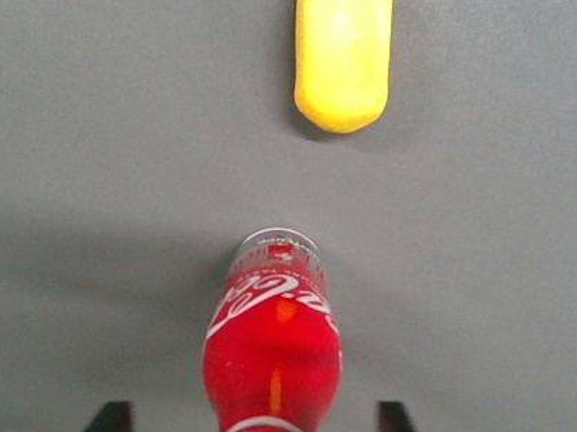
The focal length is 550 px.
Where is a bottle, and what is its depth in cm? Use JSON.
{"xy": [272, 343], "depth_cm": 17.6}
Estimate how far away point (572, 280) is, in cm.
30.9
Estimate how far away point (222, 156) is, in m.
0.290
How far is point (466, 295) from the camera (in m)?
0.310
